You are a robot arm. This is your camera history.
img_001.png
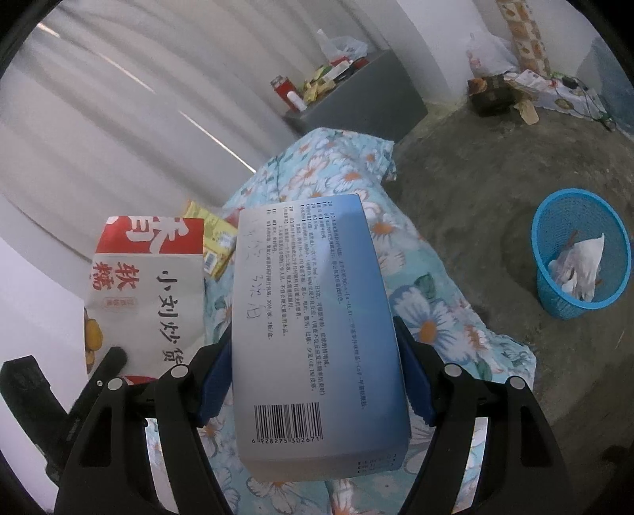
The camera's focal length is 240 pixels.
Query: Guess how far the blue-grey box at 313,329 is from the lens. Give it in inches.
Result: 3.8 inches
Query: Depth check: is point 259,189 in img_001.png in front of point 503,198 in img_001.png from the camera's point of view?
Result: Yep
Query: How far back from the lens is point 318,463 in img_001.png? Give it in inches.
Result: 2.7 inches
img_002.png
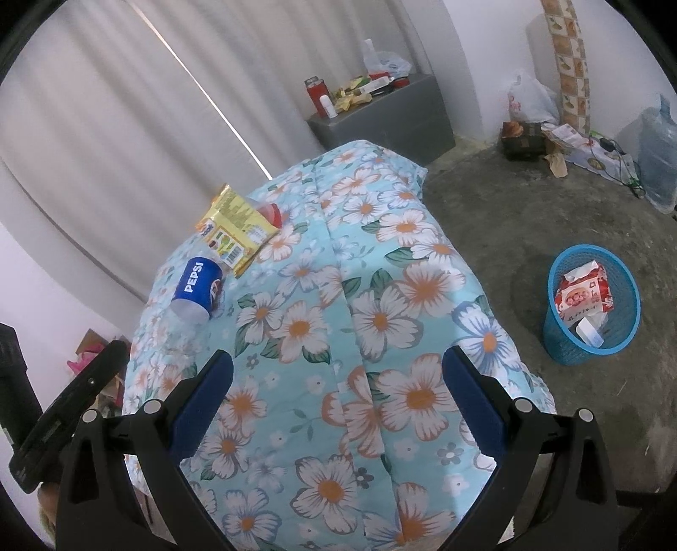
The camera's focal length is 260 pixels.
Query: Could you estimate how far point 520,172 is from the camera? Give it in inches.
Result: 32.3 inches
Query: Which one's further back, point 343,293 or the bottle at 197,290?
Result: The bottle at 197,290
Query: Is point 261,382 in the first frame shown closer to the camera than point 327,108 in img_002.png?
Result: Yep
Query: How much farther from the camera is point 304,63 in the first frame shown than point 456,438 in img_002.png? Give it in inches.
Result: 31.4 inches
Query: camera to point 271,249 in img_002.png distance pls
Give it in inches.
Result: 14.1 inches
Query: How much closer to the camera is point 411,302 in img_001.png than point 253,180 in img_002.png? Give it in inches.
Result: 36.8 inches
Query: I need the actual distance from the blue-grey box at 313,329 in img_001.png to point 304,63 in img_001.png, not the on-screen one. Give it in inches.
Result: 52.7 inches
